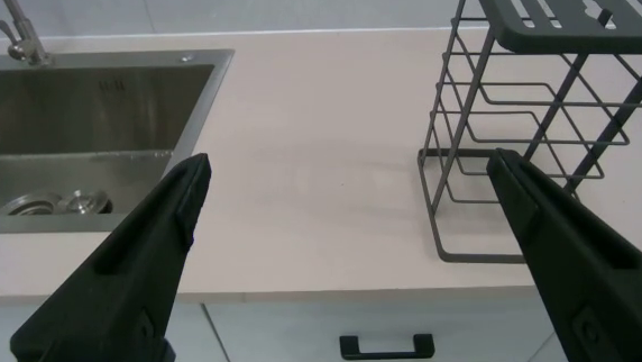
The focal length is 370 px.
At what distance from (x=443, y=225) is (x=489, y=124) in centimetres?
20.0

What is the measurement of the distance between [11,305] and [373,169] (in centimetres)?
35.1

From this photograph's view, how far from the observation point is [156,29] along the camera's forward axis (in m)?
0.700

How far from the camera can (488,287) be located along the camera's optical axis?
302mm

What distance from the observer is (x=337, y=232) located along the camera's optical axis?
0.345 m

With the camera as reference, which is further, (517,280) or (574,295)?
(517,280)

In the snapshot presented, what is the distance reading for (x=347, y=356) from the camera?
15.02 inches

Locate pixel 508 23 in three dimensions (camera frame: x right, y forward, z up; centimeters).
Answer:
(10.5, 20.4, 8.8)

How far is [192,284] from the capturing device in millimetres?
307

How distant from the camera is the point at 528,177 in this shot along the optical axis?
0.365 feet

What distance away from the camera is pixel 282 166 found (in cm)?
41.4

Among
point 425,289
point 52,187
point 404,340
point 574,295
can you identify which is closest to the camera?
point 574,295

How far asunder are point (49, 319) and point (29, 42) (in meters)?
0.712

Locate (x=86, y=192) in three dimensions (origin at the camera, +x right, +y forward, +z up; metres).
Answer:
(-0.371, 0.585, -0.019)

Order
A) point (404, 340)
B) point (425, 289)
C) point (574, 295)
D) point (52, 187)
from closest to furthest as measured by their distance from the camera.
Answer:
point (574, 295) → point (425, 289) → point (404, 340) → point (52, 187)

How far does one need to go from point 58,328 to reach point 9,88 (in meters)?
0.738

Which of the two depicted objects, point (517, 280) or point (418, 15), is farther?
point (418, 15)

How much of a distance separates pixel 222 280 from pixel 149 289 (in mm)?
236

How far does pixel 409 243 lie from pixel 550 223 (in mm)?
244

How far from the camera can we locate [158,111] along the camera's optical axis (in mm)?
635

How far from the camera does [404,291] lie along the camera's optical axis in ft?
0.991

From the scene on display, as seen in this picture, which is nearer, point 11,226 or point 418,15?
point 11,226

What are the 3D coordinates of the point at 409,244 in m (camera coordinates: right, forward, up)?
(0.081, 0.334, -0.058)
